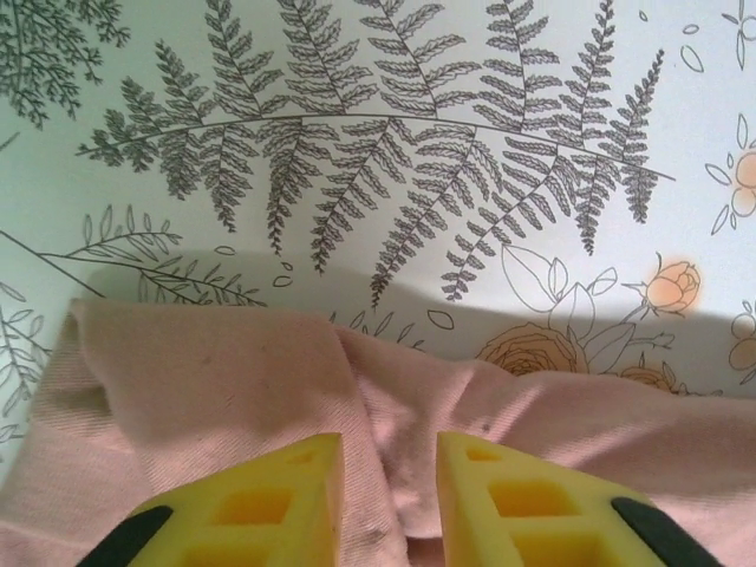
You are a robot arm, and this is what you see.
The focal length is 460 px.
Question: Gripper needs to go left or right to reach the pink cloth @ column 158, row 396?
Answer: left

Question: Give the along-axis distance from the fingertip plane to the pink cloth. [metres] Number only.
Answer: 0.009

